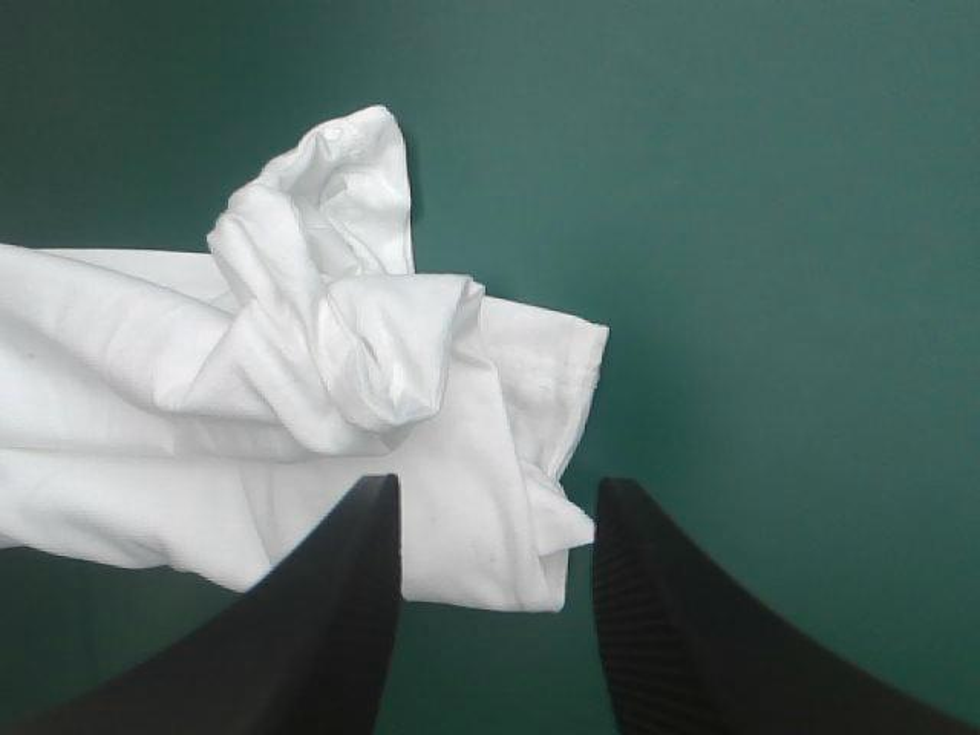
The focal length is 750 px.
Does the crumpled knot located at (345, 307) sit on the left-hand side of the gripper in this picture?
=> Yep.
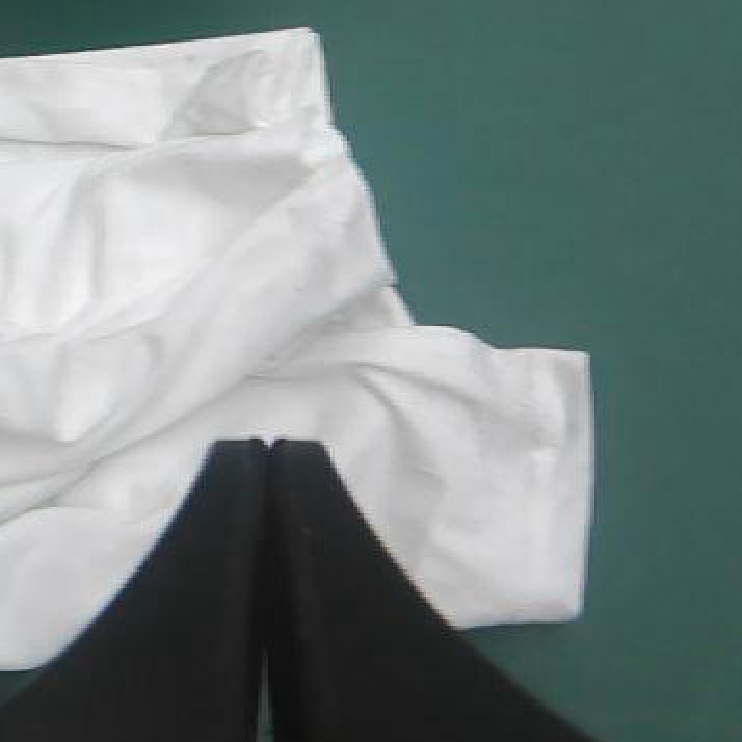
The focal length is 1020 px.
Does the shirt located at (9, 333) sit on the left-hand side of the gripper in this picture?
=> Yep.
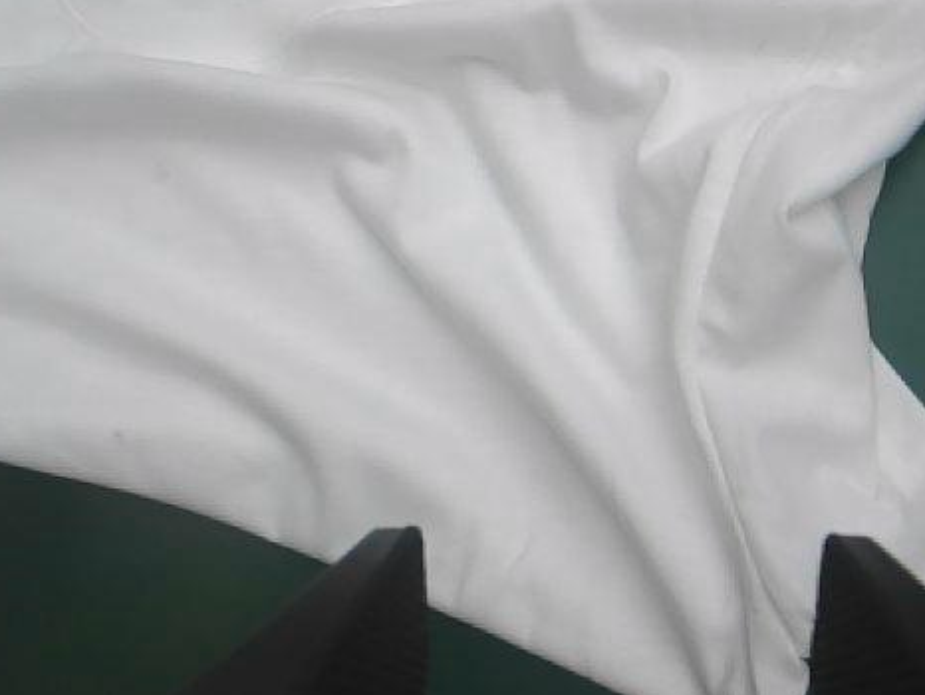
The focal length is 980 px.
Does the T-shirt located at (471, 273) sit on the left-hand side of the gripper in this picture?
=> Yep.
